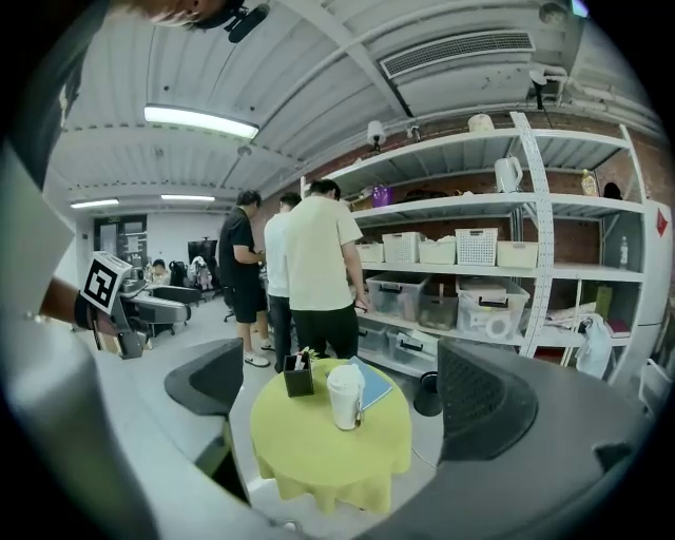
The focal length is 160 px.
closest to cam between the point at 272,246 and the point at 320,138? -> point at 272,246
Is the point at 378,402 nearer to the camera than the point at 295,155, or the other way round? -> point at 378,402
When you look at this photo, can you tell me which of the two, the point at 464,307 or the point at 362,188, is positioned farther away from the camera that took it? -> point at 362,188
Depth estimate for the point at 403,229, please. (in feet) Roughly is fine. Number only. -> 5
